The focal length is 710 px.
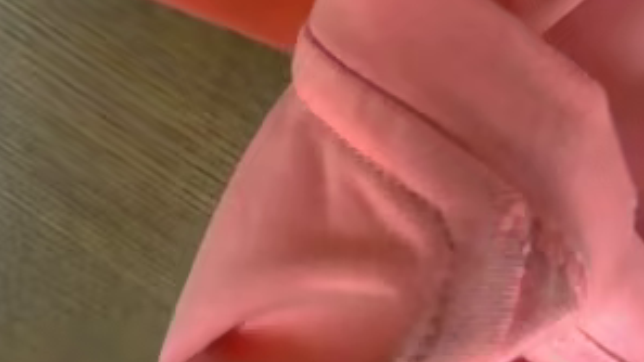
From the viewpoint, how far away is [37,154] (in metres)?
0.162

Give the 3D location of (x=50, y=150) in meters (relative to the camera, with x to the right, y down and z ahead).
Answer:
(-0.065, -0.007, 0.161)

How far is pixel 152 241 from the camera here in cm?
17.1

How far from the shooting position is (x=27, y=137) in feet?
0.524

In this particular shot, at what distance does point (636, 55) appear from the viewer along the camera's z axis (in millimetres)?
138

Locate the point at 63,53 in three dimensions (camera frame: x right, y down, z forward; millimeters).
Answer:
(-58, -29, 151)

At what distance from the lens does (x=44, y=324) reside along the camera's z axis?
0.184 meters

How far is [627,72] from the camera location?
13.9 centimetres

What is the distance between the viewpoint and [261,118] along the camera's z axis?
0.156 metres

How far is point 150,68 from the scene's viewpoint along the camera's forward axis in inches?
5.98

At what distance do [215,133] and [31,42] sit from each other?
0.154 ft

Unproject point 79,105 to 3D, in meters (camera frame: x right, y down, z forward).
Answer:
(-0.056, -0.018, 0.156)

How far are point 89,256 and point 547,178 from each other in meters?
0.114

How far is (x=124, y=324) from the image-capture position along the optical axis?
0.599 ft
